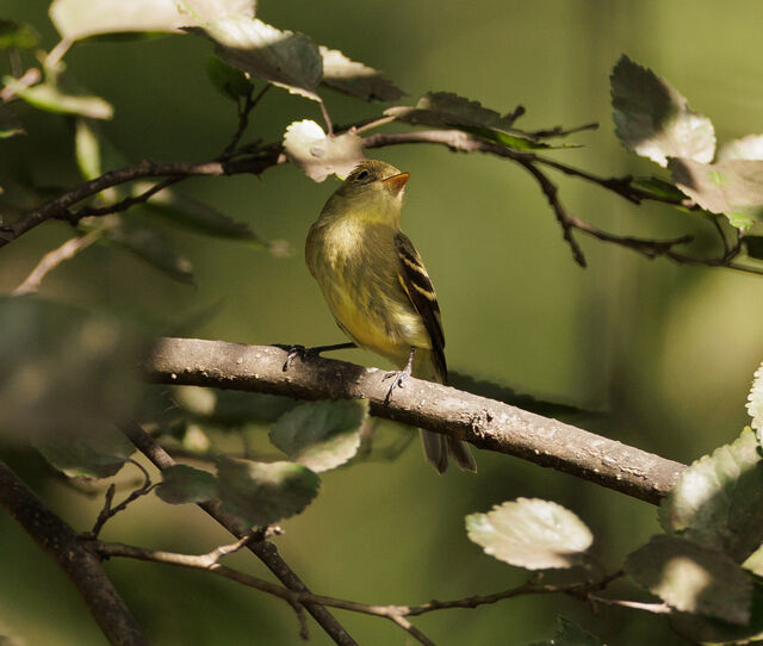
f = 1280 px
Q1. What's the bird's width, in mm? A rough figure will do.
A1. 47

Q2. The shadowed leaf located at column 467, row 120: how long, in mm? A rough figure will do.
A2. 64

Q3. the depth at the bird, in mm? A rough figure will do.
A3. 592

